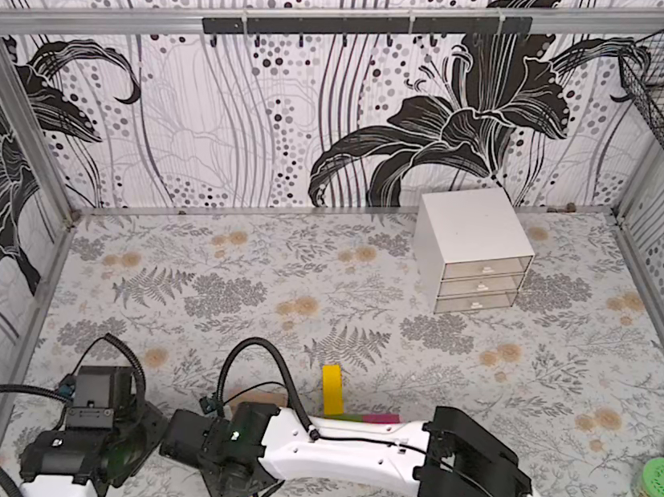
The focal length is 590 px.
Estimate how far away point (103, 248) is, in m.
1.182
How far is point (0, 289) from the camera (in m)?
1.031
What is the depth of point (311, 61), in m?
1.023
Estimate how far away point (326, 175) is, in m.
1.211
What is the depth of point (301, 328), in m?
1.058
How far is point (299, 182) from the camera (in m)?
1.234
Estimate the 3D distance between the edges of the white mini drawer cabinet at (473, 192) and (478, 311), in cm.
21.7
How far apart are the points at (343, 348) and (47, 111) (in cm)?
69.4
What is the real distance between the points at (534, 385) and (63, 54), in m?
0.976
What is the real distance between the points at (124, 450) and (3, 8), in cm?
74.1
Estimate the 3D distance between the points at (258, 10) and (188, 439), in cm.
66.8
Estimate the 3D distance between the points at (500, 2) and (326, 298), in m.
0.579
